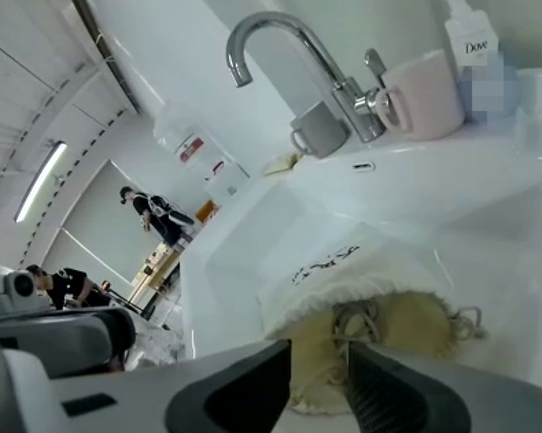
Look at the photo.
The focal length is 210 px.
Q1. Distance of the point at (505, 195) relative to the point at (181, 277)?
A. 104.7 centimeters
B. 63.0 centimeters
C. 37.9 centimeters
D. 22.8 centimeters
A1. B

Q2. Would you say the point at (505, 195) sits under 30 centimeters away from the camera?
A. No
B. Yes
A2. B

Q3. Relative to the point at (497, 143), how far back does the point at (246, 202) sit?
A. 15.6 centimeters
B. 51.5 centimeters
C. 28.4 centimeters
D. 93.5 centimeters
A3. B

